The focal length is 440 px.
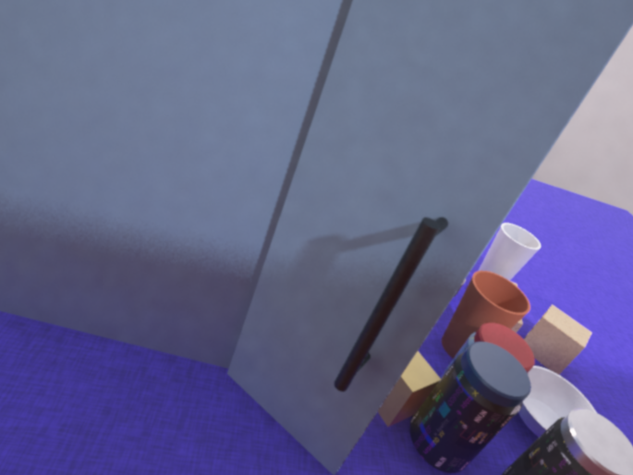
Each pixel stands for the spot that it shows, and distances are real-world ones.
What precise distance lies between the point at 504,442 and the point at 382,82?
438 millimetres

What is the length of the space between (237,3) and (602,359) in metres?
0.746

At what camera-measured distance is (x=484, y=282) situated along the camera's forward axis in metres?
0.581

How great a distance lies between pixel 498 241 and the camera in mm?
721

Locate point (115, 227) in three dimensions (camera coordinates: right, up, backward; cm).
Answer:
(-16.7, 0.8, -37.4)

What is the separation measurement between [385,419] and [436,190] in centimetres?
30.0

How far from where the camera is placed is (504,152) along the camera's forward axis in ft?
0.773

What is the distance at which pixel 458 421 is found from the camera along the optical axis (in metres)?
0.402

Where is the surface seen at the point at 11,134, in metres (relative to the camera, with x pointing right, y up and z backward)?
(-0.225, 0.076, -0.333)

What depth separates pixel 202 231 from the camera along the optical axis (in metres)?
0.370

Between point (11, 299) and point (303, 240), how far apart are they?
294 millimetres

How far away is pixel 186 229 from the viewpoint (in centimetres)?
37.0

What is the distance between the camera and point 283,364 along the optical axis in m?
0.398

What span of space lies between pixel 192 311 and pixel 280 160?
0.181 metres

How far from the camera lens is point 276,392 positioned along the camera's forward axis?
415 millimetres

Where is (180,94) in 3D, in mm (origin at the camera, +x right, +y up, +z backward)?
(-94, 99, -308)

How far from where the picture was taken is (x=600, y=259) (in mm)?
1034

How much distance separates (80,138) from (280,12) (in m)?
0.175
